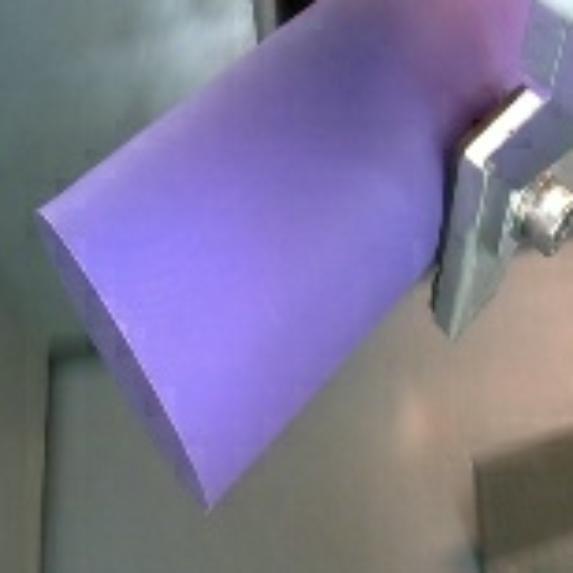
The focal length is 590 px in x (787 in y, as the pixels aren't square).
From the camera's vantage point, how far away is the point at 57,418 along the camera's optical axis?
325 millimetres

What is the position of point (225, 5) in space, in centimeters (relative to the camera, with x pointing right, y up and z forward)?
(-3.3, 11.7, 33.7)

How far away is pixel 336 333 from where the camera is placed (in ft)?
0.401

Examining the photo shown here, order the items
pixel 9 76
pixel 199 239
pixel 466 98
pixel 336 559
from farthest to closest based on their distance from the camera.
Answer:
pixel 9 76
pixel 336 559
pixel 466 98
pixel 199 239

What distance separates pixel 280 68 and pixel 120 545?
22.1 centimetres

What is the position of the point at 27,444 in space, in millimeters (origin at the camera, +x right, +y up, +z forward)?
(-129, -60, 301)

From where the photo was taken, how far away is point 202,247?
11.0cm

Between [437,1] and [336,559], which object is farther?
[336,559]

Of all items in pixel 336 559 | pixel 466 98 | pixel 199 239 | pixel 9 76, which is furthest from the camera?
pixel 9 76

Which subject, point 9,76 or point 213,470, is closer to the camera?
point 213,470

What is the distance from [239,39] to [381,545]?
22.1 centimetres

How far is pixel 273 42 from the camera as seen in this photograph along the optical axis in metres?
0.135

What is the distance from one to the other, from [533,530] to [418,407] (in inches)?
3.07

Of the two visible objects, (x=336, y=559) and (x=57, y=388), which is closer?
(x=336, y=559)

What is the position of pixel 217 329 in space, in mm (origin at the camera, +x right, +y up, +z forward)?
(-12, -6, 108)

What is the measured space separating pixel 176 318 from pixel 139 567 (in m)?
0.206

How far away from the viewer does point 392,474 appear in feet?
0.972

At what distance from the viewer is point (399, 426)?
0.310 metres

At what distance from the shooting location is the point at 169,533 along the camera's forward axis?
28.9 centimetres

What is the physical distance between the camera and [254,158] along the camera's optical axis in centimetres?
11.6

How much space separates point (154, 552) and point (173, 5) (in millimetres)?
218

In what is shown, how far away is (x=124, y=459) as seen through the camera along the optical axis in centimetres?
31.0

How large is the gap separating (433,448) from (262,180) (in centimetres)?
22.0
